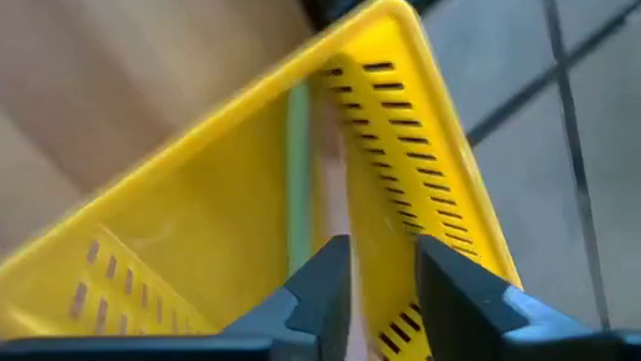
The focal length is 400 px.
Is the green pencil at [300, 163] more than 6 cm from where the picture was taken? Yes
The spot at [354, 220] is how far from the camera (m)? ~0.180 m
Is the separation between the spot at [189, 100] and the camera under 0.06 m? No
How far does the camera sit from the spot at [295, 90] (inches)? ~6.0 in
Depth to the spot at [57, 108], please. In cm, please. ~12.5 cm
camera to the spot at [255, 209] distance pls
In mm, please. ~162 mm
